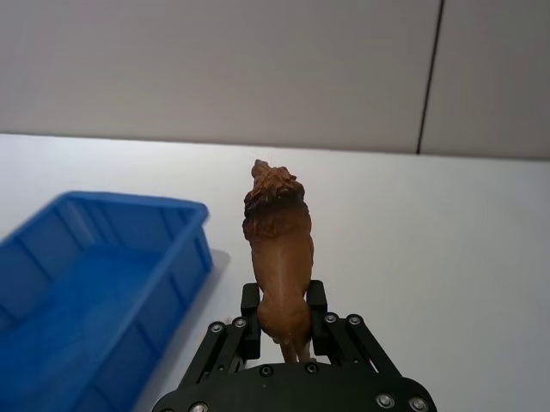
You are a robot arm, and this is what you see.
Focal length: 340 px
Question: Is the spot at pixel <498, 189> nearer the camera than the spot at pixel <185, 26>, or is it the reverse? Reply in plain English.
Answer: Of the spot at pixel <498, 189> and the spot at pixel <185, 26>, the camera is closer to the spot at pixel <498, 189>.

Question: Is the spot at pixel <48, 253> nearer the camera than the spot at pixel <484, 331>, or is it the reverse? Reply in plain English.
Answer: Of the spot at pixel <48, 253> and the spot at pixel <484, 331>, the camera is closer to the spot at pixel <484, 331>.

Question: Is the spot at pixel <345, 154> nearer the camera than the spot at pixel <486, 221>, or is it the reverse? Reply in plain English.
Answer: Of the spot at pixel <345, 154> and the spot at pixel <486, 221>, the camera is closer to the spot at pixel <486, 221>.

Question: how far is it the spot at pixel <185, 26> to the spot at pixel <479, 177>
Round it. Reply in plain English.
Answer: In the real scene, the spot at pixel <185, 26> and the spot at pixel <479, 177> are separated by 43 cm, point to point.

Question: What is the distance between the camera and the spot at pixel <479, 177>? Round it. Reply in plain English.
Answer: Measured from the camera, the spot at pixel <479, 177> is 41 cm away.

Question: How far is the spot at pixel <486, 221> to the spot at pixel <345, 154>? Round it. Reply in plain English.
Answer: The Euclidean distance from the spot at pixel <486, 221> to the spot at pixel <345, 154> measures 20 cm.

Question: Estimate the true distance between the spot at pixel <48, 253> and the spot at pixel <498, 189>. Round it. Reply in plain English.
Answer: Straight-line distance, the spot at pixel <48, 253> to the spot at pixel <498, 189>: 50 cm.

